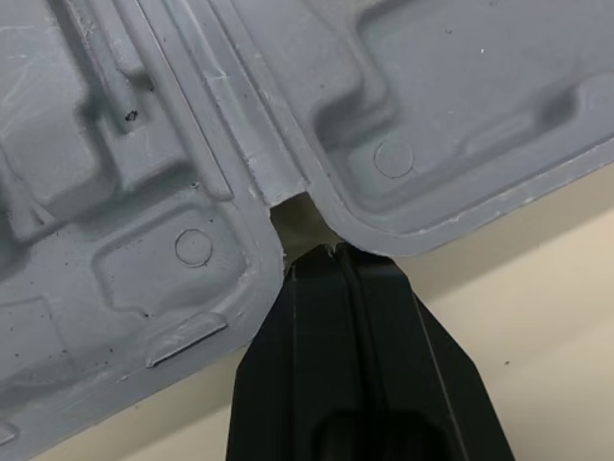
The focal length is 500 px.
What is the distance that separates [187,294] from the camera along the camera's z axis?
0.097 m

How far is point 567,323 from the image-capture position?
103 mm

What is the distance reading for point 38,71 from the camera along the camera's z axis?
0.096 metres

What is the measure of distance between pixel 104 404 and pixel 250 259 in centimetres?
3.6

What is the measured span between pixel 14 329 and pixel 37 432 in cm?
2.5

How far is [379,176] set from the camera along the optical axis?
100 mm

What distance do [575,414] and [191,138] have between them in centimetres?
9.4

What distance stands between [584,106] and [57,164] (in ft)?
0.333

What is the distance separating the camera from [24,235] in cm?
10.0

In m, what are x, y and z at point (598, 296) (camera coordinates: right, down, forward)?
(0.060, 0.014, 0.103)

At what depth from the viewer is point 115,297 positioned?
0.100 m

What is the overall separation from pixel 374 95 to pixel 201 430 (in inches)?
3.04

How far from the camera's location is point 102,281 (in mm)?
100

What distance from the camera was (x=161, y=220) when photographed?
9.8 cm

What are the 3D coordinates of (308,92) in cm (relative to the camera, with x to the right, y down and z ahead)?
(0.0, -2.6, 9.4)

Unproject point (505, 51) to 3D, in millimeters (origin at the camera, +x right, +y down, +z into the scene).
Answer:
(42, -38, 103)

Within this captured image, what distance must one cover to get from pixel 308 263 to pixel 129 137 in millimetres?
44

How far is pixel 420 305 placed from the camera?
0.252 ft
